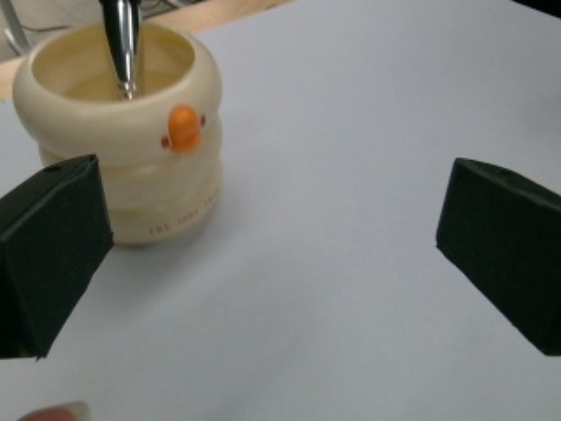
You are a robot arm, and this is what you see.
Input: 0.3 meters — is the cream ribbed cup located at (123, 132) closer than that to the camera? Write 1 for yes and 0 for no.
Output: 1
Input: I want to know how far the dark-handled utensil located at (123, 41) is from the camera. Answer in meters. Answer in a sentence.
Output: I'd estimate 0.188 meters.
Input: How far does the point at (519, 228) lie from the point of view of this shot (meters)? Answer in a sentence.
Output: That's 0.076 meters.
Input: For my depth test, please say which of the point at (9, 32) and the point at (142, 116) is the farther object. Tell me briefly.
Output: The point at (9, 32), I'd say.
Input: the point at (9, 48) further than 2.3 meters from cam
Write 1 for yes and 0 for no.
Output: 0
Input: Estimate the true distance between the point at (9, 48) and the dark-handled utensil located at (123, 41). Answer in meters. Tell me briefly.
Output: Looks like 1.817 meters.
